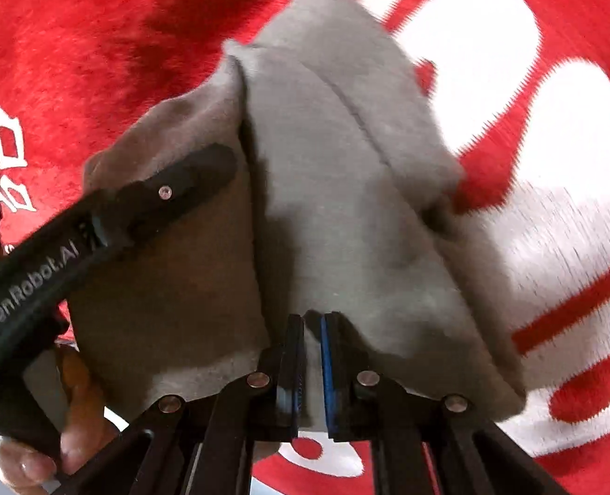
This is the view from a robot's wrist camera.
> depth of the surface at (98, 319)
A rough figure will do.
10 centimeters
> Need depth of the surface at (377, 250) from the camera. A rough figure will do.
12 centimeters
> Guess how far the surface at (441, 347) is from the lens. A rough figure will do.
10 centimeters
